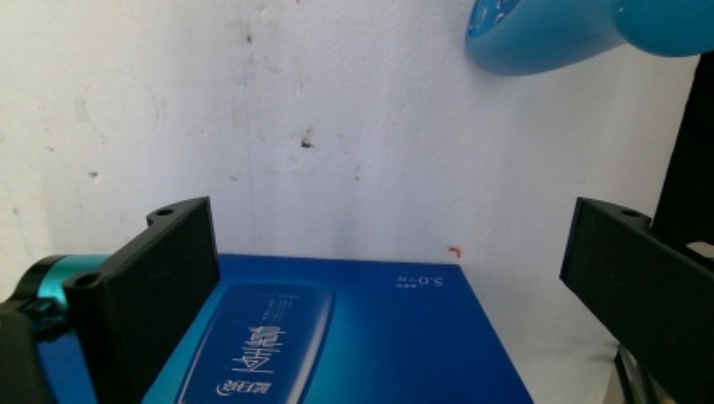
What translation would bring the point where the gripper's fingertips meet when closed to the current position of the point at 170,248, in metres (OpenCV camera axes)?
(-0.050, 0.003, -0.034)

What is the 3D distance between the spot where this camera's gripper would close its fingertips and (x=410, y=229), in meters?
0.16

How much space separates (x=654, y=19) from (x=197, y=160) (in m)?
0.25

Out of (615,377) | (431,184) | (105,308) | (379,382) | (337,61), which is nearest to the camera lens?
(105,308)

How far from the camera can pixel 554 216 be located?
0.885 feet

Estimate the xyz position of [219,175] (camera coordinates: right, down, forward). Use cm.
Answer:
(-9.8, -1.9, 26.0)

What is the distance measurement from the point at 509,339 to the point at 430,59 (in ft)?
0.75

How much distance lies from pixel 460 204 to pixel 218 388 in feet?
0.63

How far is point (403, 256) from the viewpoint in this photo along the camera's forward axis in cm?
27.8

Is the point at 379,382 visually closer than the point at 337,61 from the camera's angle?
Yes

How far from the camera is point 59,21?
232 millimetres

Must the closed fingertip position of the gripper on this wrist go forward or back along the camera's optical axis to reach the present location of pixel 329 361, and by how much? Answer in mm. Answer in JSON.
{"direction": "forward", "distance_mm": 57}

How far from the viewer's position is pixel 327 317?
20.4 centimetres

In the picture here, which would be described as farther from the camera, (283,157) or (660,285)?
(283,157)

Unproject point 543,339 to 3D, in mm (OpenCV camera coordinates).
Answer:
(153, 113, 299)

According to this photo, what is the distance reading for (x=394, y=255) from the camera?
0.28 meters

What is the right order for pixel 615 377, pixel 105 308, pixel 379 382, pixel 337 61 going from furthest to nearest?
pixel 615 377
pixel 337 61
pixel 379 382
pixel 105 308

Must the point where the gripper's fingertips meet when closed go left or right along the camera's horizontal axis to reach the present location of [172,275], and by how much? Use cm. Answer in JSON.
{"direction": "left", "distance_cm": 5.0}

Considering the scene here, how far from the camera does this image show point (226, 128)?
0.823 ft

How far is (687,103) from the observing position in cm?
24.6

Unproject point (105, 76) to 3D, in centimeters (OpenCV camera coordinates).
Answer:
(-16.8, -8.4, 24.1)

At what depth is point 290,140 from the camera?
0.25 metres

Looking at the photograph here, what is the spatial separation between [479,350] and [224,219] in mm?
191

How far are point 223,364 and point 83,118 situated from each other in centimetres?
20.1

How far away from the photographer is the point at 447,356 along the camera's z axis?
0.18 metres

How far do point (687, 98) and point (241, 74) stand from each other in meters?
0.30

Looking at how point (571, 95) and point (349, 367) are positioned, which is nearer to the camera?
point (349, 367)
